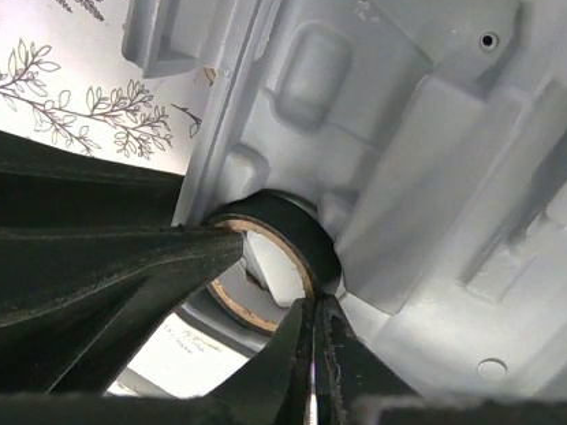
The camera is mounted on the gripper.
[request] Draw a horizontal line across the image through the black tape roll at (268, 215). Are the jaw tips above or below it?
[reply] The jaw tips appear below the black tape roll at (268, 215) in the image.
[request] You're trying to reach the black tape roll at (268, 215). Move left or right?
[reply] Confirmed: left.
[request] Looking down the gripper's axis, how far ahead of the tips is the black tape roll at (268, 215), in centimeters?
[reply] 0.5 cm.
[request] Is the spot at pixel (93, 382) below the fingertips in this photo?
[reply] Yes.
